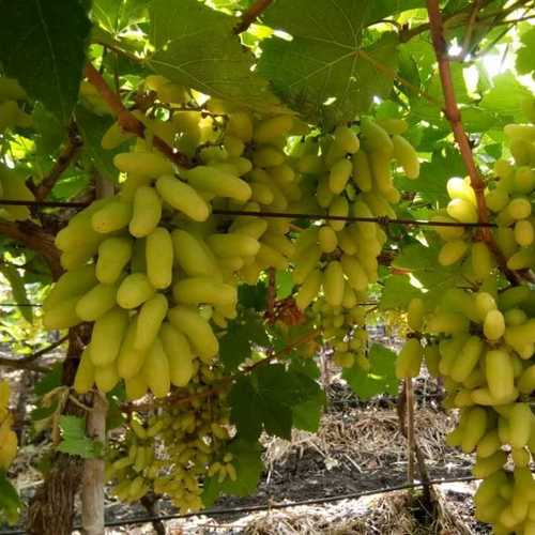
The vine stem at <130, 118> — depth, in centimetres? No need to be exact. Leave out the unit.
53
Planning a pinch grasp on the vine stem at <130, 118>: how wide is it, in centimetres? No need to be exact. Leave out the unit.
1
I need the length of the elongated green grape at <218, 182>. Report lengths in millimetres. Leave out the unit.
36
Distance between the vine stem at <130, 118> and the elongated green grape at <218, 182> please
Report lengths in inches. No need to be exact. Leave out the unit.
3
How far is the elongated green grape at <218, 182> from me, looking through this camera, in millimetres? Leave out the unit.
492
